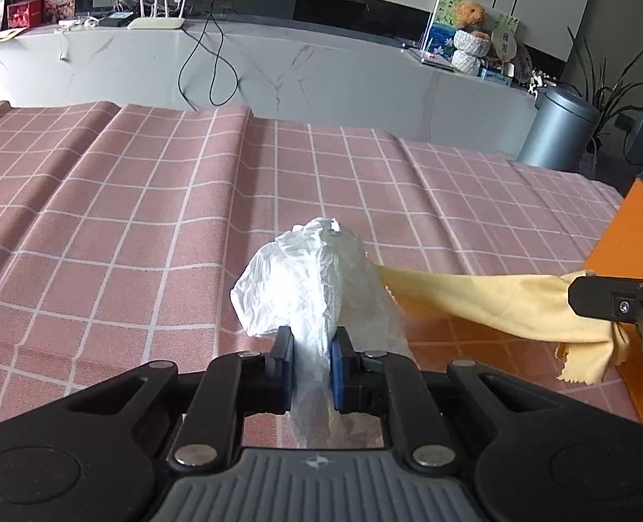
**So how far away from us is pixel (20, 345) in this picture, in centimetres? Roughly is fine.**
18 centimetres.

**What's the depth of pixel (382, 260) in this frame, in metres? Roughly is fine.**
0.30 metres.

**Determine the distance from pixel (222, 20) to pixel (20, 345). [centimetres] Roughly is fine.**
139 centimetres.

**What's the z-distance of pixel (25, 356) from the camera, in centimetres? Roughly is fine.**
18 centimetres.

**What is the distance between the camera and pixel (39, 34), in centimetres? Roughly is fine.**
100 centimetres.

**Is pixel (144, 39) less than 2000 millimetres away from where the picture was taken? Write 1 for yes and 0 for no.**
1

